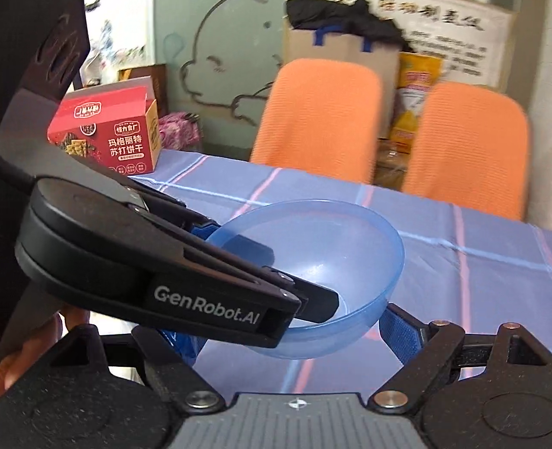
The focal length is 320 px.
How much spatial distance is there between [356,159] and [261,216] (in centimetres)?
73.9

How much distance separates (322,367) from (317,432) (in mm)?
228

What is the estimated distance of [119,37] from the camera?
5.222 ft

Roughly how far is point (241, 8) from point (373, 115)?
95.7cm

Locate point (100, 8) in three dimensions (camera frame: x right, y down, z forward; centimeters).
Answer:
(-117.0, -139.0, 151.5)

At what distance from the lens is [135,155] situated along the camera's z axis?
0.53m

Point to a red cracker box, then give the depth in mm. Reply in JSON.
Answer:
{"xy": [104, 134], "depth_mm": 494}

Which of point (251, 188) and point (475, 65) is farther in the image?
point (475, 65)

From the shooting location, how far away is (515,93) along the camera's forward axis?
3.152ft

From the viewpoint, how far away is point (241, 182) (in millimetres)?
520

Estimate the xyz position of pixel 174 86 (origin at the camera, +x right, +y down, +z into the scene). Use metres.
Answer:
(-0.577, -0.766, 1.632)

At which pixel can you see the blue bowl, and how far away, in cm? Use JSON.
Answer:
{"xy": [335, 247], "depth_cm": 16.8}

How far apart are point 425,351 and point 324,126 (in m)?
0.88

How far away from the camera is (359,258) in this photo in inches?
6.19

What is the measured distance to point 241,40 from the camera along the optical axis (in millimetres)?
1364

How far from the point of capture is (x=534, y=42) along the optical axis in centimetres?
79.7

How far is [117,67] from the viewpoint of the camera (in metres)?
1.67

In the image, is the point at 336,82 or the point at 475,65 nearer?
the point at 336,82

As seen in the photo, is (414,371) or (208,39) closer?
(414,371)
